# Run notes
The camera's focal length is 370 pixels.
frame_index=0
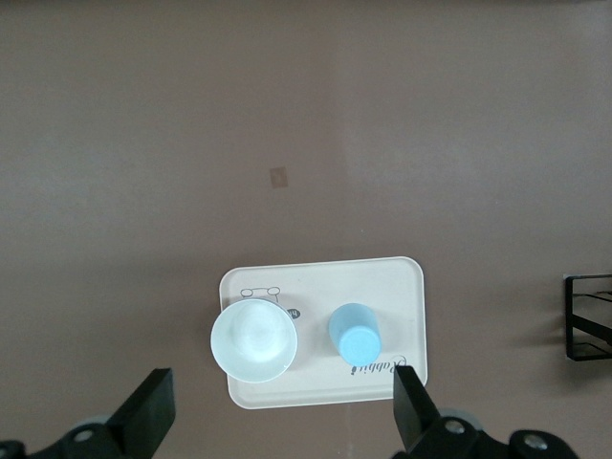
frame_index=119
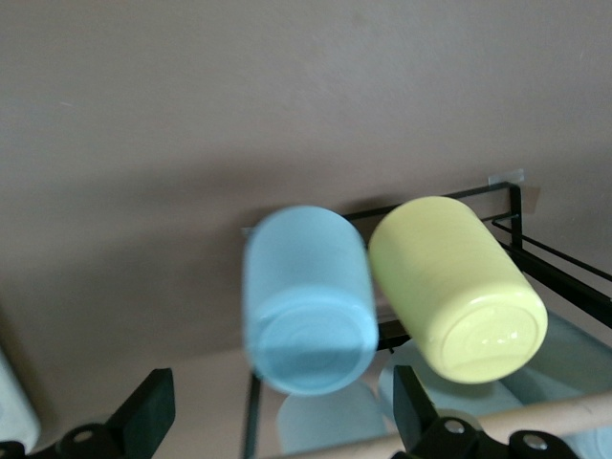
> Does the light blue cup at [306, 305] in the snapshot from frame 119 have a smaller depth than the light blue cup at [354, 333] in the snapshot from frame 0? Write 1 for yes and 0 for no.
1
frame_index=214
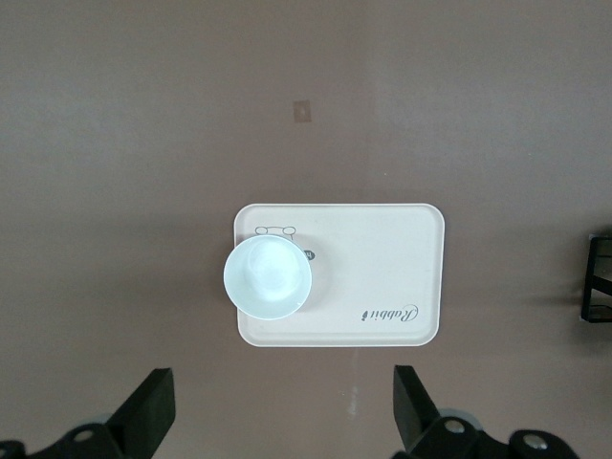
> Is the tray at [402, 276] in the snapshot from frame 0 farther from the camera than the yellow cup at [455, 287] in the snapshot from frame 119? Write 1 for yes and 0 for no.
1
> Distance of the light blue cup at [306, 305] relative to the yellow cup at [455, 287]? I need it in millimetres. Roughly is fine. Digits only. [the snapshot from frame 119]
67
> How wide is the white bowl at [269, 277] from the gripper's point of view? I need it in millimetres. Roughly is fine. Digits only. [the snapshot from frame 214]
118
